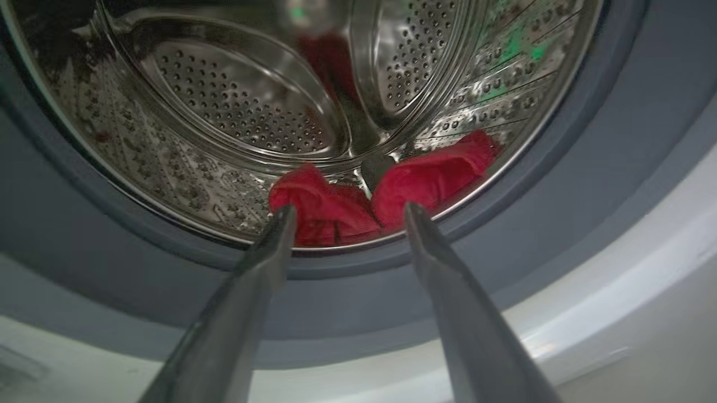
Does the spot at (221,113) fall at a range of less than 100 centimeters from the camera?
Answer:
Yes
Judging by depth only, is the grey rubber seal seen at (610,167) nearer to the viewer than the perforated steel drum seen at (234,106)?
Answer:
Yes
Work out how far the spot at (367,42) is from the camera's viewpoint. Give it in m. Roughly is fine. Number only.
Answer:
0.44
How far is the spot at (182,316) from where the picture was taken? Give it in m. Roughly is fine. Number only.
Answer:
0.14
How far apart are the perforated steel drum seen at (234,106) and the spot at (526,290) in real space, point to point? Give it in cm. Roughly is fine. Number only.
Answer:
47
